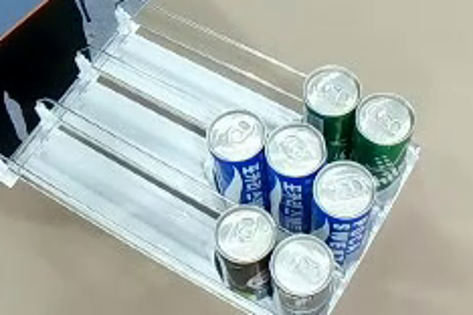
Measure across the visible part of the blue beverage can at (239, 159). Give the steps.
True size ≈ 4.3 cm
Edge pixels: (214, 163), (264, 157)
Size in pixels = sqrt((264 - 214)^2 + (163 - 157)^2) = 50 px
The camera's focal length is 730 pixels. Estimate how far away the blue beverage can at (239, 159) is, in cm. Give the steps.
Depth = focal length * true size / size in pixels = 730 * 4.3 / 50 = 62.8 cm
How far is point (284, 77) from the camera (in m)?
0.802
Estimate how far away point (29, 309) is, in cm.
70.6
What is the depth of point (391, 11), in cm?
83.2
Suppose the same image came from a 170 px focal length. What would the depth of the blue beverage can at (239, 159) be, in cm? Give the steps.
Depth = focal length * true size / size in pixels = 170 * 4.3 / 50 = 14.6 cm
